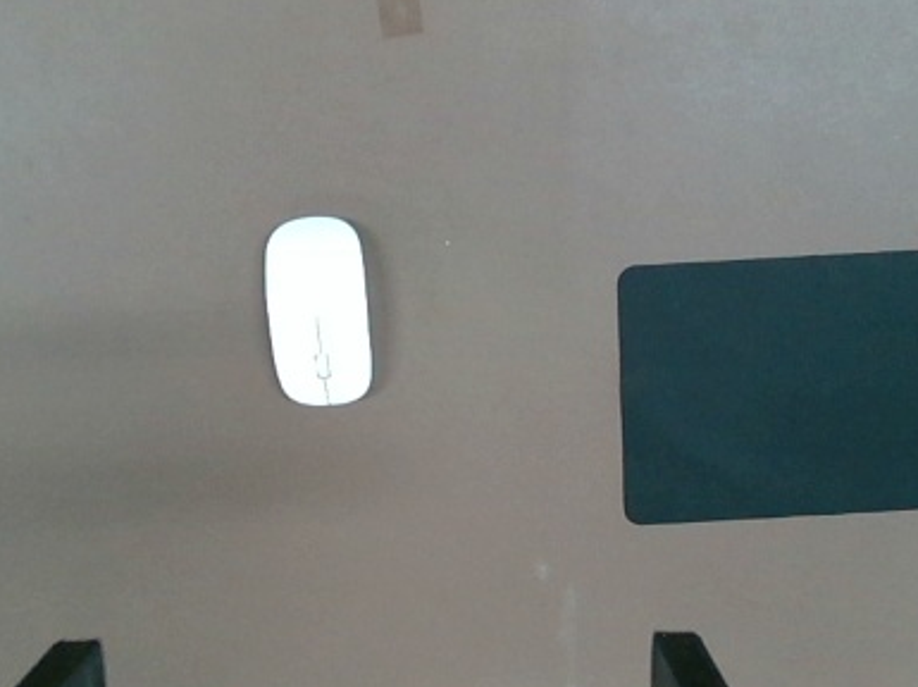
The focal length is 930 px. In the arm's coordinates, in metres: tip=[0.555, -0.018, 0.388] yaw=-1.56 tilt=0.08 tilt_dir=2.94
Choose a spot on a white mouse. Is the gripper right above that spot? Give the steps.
White mouse: pixel (315, 263)
Where the gripper would land: (435, 300)
Error right in the image ≈ -0.069 m
Error up in the image ≈ 0.025 m
Image right, in the arm's axes = (cos(yaw), sin(yaw)) = (cos(-1.56), sin(-1.56)) = (0.011, -1.000)
Image up, in the arm's axes = (-sin(yaw), cos(yaw)) = (1.000, 0.011)
Move = error right × image right + error up × image up = -0.069 × (0.011, -1.000) + 0.025 × (1.000, 0.011) = (0.024, 0.069) m
New position = tip + move = (0.555, -0.018) + (0.024, 0.069) = (0.579, 0.051) m
Distance to move = √(0.024² + 0.069²) = 0.073 m
Lined up (within 0.02 m)? 0.073 ≥ 0.02, so no
